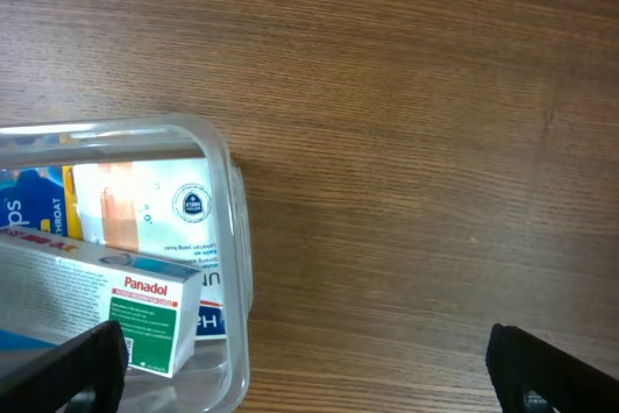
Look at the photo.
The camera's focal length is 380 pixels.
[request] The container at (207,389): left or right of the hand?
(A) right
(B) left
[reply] B
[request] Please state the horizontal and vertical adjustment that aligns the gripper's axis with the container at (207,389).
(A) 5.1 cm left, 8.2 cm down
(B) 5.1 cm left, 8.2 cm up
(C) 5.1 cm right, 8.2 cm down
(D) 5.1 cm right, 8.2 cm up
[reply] A
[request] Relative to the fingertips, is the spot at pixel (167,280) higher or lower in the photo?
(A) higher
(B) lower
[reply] A
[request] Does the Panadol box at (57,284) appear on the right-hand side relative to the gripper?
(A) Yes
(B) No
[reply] B
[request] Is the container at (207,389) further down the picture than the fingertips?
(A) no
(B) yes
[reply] B
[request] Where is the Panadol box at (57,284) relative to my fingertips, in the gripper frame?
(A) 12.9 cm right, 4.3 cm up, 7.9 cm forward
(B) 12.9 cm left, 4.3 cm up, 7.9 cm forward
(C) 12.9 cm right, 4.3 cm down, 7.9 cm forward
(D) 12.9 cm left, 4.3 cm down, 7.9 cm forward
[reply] D
